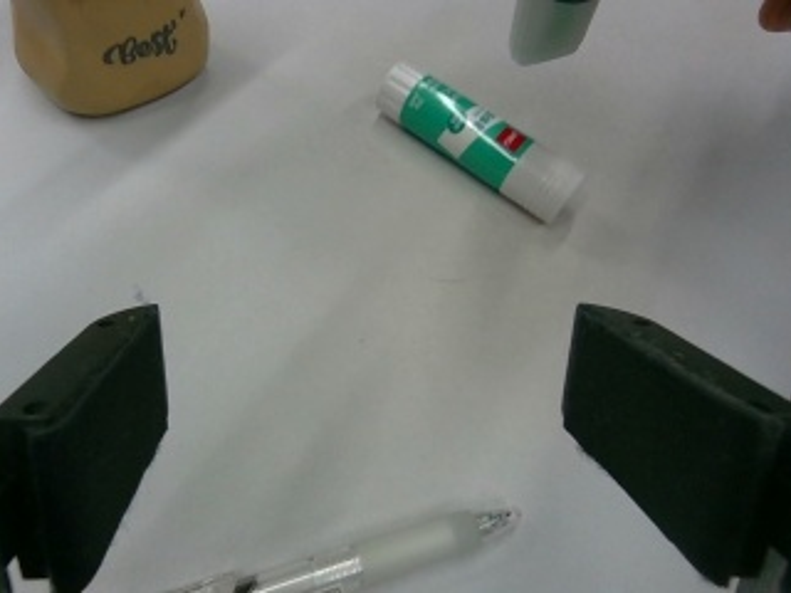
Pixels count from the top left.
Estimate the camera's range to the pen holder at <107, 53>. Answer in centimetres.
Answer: 21.5cm
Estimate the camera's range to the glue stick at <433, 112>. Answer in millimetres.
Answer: 235mm
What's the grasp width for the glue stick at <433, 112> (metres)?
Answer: 0.024m
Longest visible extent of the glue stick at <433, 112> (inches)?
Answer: 3.7in
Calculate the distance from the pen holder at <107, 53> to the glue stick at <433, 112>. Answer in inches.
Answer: 5.4in
